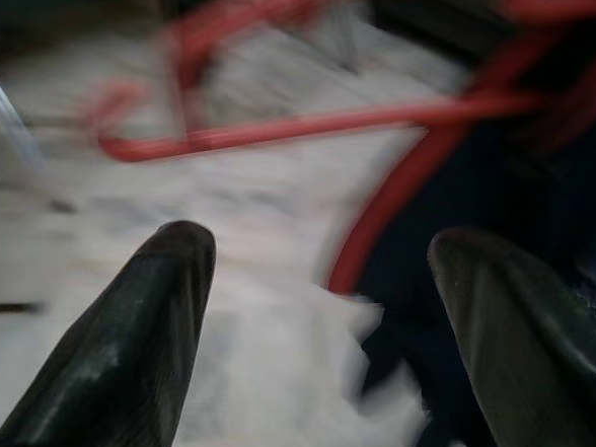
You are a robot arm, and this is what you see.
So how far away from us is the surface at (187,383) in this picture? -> Along the camera's viewing axis, the surface at (187,383) is 3.3 inches out.
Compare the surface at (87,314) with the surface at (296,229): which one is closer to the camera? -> The nearer to the camera, of the surface at (87,314) and the surface at (296,229), is the surface at (87,314).
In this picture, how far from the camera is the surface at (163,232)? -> The surface at (163,232) is at a depth of 3.4 inches.
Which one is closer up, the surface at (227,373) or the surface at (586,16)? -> From the camera's viewpoint, the closer of the surface at (227,373) and the surface at (586,16) is the surface at (586,16).
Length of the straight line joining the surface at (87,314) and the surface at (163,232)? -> The distance from the surface at (87,314) to the surface at (163,232) is 1.1 inches.
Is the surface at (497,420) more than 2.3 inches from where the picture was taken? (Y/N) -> Y.
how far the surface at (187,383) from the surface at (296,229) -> The direct distance between the surface at (187,383) and the surface at (296,229) works out to 34.4 inches.
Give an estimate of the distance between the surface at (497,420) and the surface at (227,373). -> distance from the surface at (497,420) to the surface at (227,373) is roughly 30.4 inches
